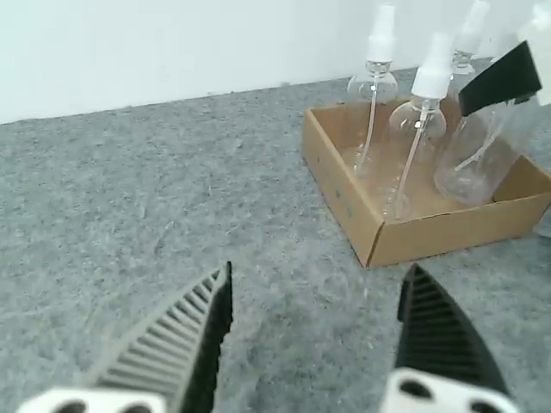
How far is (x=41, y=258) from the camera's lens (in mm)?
267

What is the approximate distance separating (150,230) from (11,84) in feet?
0.731

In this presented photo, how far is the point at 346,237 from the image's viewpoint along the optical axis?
0.282 m

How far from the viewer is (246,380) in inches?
8.50

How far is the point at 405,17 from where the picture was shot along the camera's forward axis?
1.511 ft

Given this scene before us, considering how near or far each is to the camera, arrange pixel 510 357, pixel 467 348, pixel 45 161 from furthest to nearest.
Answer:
pixel 45 161 > pixel 510 357 > pixel 467 348

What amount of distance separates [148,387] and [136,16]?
1.240ft

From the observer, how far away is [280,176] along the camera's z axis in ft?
1.064

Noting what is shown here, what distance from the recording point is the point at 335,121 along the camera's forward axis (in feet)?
1.118

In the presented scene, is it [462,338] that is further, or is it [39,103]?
[39,103]

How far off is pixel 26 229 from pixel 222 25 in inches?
10.41

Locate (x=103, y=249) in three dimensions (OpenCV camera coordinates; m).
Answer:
(-0.120, 0.027, 0.273)

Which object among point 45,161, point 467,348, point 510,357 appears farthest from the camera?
point 45,161

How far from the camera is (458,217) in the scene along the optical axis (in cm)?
24.4

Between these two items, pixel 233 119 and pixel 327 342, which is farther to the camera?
pixel 233 119

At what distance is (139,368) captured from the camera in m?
0.081

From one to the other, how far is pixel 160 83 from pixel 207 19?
3.19 inches

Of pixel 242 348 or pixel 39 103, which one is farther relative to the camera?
pixel 39 103

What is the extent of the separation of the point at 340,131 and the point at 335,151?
0.231 feet

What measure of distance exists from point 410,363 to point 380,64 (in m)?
0.240

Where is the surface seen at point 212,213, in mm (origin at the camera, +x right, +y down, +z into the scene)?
(-48, 2, 296)

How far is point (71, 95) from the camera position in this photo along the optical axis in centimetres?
39.0

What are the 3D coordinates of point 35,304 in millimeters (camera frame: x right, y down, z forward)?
(-150, 58, 244)
